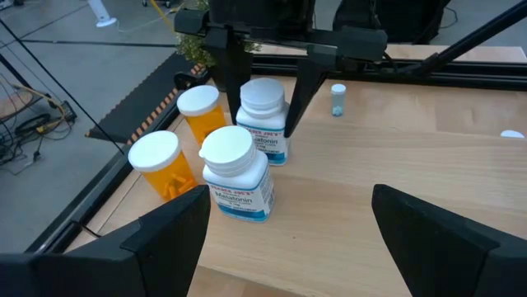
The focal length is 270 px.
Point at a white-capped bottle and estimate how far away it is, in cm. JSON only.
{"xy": [262, 111], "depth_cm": 23.9}
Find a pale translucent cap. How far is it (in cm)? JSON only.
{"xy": [154, 152], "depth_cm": 23.3}
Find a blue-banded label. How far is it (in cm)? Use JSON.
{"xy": [272, 143], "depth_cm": 26.4}
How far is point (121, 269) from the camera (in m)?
0.053
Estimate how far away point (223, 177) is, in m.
0.204
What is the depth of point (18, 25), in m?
4.083
